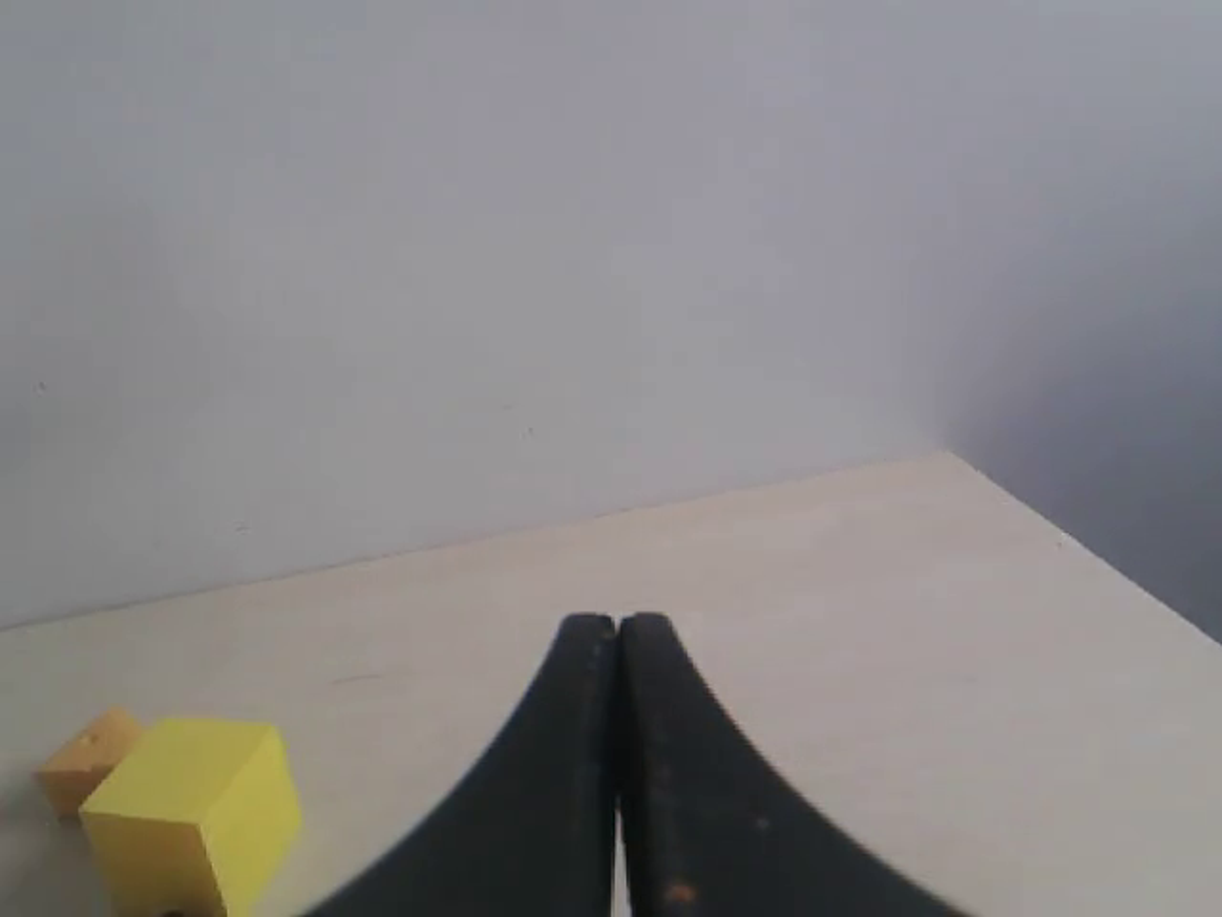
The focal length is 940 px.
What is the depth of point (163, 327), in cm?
59.4
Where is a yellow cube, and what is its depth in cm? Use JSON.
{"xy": [193, 812], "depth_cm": 39.3}
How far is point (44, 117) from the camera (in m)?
0.532
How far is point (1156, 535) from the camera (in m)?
0.859
